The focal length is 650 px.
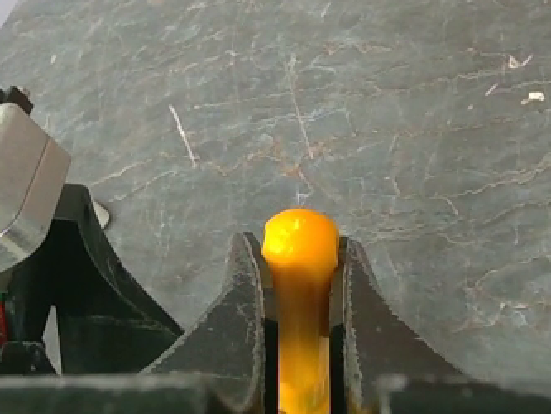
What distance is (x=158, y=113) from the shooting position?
0.460 metres

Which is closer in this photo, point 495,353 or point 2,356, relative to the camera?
point 2,356

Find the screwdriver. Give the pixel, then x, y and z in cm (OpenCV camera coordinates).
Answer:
[300,350], at (0.5, 3.0, 13.6)

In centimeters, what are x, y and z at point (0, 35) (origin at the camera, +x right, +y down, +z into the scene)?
(-29.0, -18.1, 69.1)

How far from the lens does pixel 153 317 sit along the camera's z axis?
266 millimetres

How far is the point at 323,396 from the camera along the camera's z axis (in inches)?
5.80

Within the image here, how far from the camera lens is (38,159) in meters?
0.175

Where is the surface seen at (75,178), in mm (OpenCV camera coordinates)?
(-146, -22, 482)

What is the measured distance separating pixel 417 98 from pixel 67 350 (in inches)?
8.09

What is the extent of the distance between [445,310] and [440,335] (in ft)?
0.035

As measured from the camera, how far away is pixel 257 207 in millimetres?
363

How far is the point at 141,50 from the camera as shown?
51.4 cm

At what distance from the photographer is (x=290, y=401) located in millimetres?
147

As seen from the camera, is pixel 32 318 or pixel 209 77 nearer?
pixel 32 318

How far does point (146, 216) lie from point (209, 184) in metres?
0.050

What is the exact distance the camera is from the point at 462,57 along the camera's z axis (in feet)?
1.075

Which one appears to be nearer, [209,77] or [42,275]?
[42,275]

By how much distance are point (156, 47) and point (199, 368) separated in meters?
0.449
